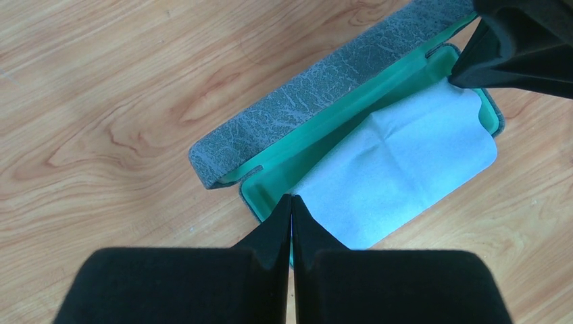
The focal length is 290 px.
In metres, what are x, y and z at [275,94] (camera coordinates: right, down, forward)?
(-0.006, -0.026, 0.106)

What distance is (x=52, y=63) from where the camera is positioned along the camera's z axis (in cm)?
17.5

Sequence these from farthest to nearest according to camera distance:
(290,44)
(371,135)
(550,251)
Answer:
(550,251)
(290,44)
(371,135)

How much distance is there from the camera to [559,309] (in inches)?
8.21

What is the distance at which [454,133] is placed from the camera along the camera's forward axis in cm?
17.2

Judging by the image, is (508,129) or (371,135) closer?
(371,135)

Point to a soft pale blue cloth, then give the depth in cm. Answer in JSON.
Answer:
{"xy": [405, 155], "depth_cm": 17.0}

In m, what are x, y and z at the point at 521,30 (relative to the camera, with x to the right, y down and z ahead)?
(0.059, -0.034, 0.073)

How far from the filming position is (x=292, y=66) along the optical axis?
18.7cm

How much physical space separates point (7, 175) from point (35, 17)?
0.097 m

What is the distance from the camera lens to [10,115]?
17.4cm

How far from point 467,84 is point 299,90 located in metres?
0.099

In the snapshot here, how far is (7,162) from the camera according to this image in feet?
0.571

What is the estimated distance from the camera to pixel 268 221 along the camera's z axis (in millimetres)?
105

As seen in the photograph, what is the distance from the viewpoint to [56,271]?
178mm

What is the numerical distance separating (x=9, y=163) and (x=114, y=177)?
0.061 m

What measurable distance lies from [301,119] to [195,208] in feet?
0.366
